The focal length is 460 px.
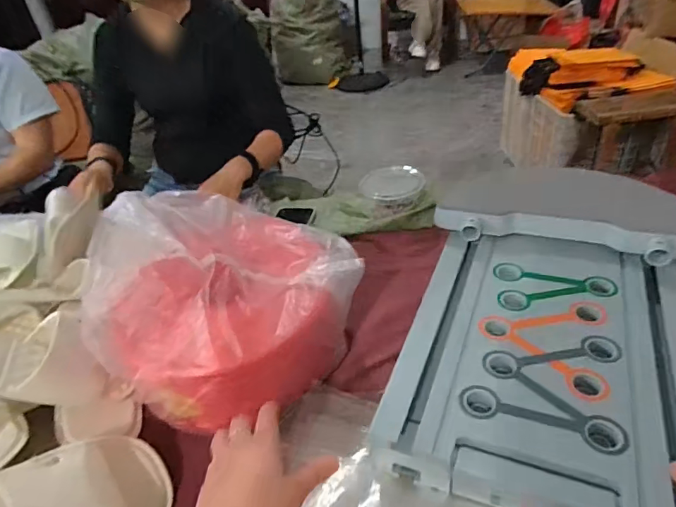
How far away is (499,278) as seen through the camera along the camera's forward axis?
61.6 centimetres

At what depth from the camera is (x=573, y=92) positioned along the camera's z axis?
2004 mm

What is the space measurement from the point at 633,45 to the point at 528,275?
7.865 feet

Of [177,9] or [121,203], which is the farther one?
[177,9]

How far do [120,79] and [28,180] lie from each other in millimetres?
379

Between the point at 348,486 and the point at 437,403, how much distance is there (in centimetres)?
12.2

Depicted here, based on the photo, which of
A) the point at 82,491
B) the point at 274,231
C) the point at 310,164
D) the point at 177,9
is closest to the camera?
the point at 82,491

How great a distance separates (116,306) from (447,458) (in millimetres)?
356

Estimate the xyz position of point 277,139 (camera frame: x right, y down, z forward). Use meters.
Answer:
(-0.144, -0.271, 1.096)

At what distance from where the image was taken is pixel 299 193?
1.094 metres

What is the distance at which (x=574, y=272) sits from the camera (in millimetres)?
612

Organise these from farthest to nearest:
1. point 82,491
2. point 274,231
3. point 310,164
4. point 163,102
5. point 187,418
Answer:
point 310,164, point 163,102, point 274,231, point 187,418, point 82,491

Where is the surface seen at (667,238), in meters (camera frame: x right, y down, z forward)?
(0.414, -0.019, 0.579)

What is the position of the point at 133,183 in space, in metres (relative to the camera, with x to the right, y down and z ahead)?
(-0.562, -0.193, 1.263)

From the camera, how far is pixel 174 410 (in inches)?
19.96

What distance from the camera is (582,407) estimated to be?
44.5 cm

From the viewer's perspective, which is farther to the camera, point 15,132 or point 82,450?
point 15,132

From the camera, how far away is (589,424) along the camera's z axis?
1.410 feet

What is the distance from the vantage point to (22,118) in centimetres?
119.0

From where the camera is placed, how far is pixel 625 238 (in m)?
0.603

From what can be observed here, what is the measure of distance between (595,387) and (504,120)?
2537 mm

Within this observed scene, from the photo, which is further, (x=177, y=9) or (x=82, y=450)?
(x=177, y=9)

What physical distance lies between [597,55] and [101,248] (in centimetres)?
255.7
